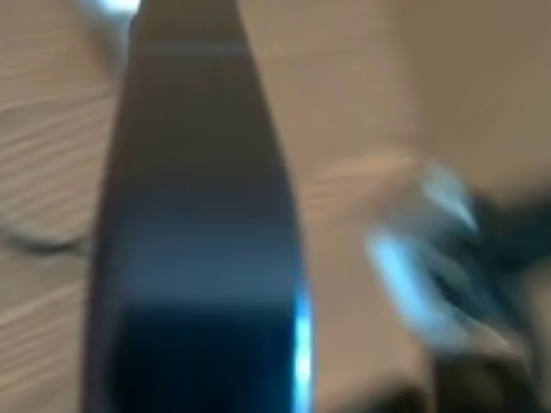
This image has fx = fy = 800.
1000 mm — is the spot at (70, 40) closer than that to the camera?
[A] No
[B] Yes
=> [B]
Tell me the distance from the camera to the spot at (348, 18).
[A] 527 mm
[B] 900 mm
=> [B]
How far apart are the spot at (522, 25) and the spot at (348, 18) in real space, point to point?
[A] 938 mm
[B] 546 mm
[C] 317 mm
[D] 184 mm
=> [D]
Find the distance between the spot at (345, 136) and the camera.
[A] 1825 mm
[B] 860 mm
=> [B]
From where this photo was taken, how far away is the spot at (47, 315)?
[A] 494 mm
[B] 266 mm
[C] 77 mm
[D] 143 mm
=> [A]
depth from camera for the spot at (522, 25)
[A] 927 mm
[B] 4425 mm
[C] 2628 mm
[D] 1560 mm
=> [A]
